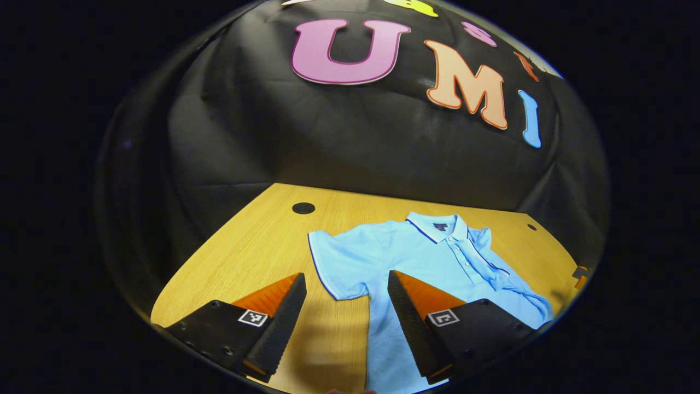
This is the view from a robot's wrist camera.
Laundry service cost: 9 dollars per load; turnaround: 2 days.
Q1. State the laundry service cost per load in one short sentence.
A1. The laundry service costs 9 dollars per load.

Q2. Along the viewing direction, how far away is the wooden worktop at pixel column 257, row 247 (inches)? Roughly is fine. Number only.
A2. 10

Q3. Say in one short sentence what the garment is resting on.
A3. The garment is resting on a wooden table.

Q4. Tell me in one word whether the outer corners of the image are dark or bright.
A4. Dark

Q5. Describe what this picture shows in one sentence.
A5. A two-fingered gripper is held over a light blue polo shirt on a wooden table, with colourful letters on a black backdrop behind it.

Q6. Are the camera and the spot at pixel column 414, row 266 more than 5 in apart? Return a boolean.
A6. true

